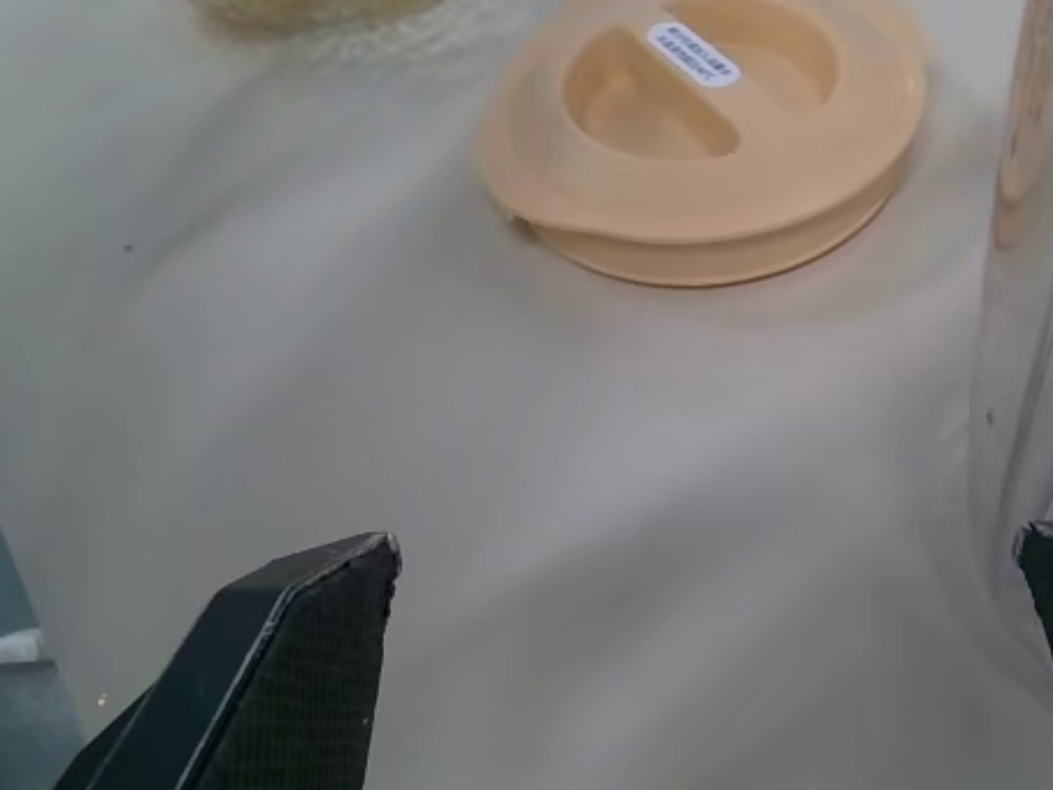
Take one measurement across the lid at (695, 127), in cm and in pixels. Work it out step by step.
Actual span ≈ 12.1 cm
Opposite edges: (484, 127), (917, 127)
Span in pixels = 917 - 484 = 433 px
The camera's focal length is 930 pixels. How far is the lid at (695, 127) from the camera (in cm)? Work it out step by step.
Distance = focal length * actual span / span in pixels = 930 * 12.1 / 433 = 26.0 cm
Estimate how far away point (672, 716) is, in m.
0.182
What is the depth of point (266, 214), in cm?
29.5
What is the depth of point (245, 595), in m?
0.076
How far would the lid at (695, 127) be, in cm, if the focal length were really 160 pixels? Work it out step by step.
Distance = focal length * actual span / span in pixels = 160 * 12.1 / 433 = 4.5 cm
